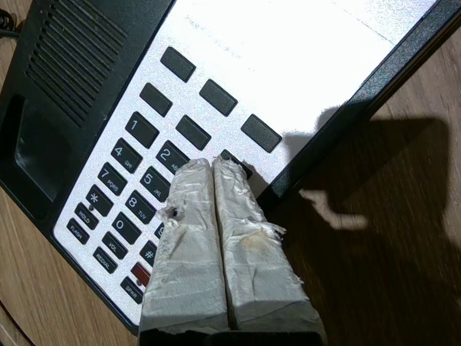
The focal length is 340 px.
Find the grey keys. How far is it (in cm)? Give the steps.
Location: (141, 130)
Opposite edges: (130, 119), (154, 141)
Size in the image = sqrt((154 - 130)^2 + (141 - 119)^2) = 33 px
Actual size ≈ 1.6 cm
Depth = focal length * actual size / size in the image = 340 * 1.6 / 33 = 16.5 cm
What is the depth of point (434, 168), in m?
0.14
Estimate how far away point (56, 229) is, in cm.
19.7
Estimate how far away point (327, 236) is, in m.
0.17
